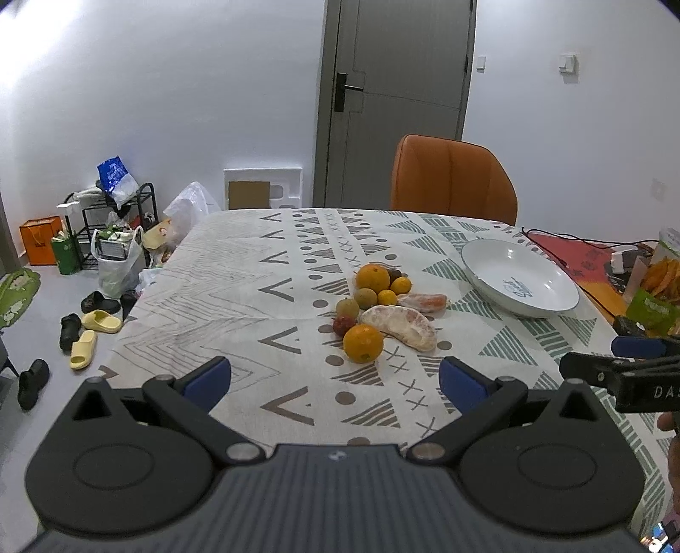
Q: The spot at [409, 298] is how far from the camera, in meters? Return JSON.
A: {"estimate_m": 0.381}
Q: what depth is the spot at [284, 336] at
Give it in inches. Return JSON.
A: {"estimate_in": 13.1}
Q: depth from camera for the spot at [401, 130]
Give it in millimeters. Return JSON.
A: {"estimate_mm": 1694}
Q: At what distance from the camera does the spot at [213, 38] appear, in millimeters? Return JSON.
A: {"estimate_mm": 1249}
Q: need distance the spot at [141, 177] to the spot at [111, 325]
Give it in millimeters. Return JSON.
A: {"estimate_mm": 933}
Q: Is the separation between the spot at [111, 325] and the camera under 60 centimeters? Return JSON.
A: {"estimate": false}
